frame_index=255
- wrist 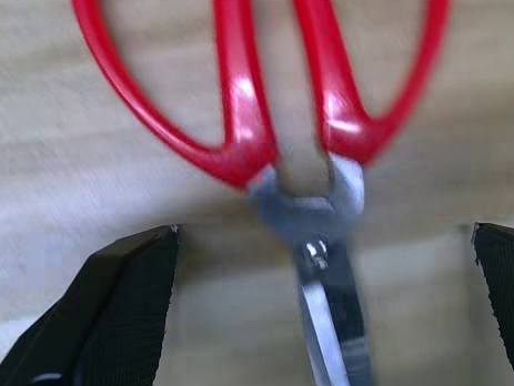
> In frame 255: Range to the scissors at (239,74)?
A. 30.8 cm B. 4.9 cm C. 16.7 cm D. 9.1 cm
D. 9.1 cm
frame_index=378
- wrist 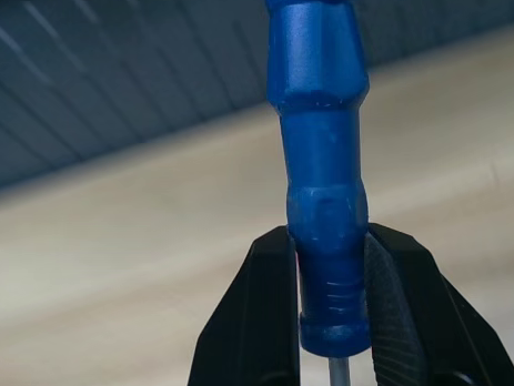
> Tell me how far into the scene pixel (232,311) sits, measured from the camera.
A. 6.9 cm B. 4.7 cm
A. 6.9 cm
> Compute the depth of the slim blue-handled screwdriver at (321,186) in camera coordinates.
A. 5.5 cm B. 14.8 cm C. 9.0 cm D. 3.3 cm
C. 9.0 cm
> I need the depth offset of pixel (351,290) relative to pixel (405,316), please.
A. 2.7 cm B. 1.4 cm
A. 2.7 cm
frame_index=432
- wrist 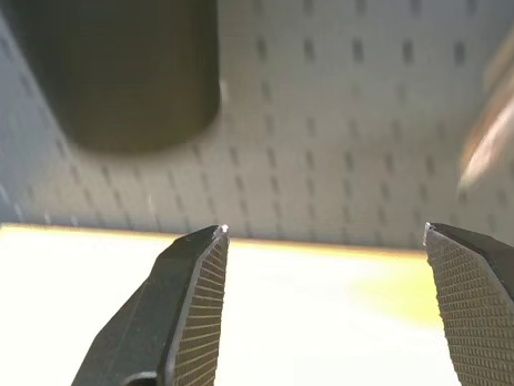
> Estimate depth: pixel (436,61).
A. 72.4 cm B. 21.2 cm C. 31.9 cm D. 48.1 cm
B. 21.2 cm
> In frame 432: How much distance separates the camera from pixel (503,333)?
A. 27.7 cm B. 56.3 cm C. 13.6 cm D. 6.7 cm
D. 6.7 cm
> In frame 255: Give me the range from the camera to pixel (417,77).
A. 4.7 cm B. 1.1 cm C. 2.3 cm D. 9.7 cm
D. 9.7 cm
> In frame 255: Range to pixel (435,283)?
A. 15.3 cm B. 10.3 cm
B. 10.3 cm
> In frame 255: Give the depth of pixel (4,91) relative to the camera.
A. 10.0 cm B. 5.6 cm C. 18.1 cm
A. 10.0 cm
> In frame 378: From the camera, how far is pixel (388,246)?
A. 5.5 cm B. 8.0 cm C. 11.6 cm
B. 8.0 cm
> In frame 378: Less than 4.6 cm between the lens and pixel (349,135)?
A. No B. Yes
A. No
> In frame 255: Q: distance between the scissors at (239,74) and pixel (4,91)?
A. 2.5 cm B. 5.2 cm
B. 5.2 cm
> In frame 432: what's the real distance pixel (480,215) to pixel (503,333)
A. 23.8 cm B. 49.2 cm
A. 23.8 cm
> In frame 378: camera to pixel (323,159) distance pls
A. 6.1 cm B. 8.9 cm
B. 8.9 cm
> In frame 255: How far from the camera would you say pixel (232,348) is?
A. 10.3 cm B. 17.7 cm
A. 10.3 cm
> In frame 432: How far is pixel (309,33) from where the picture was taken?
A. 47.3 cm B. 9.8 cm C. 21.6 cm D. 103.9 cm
C. 21.6 cm
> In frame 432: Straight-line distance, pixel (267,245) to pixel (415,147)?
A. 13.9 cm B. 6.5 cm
A. 13.9 cm
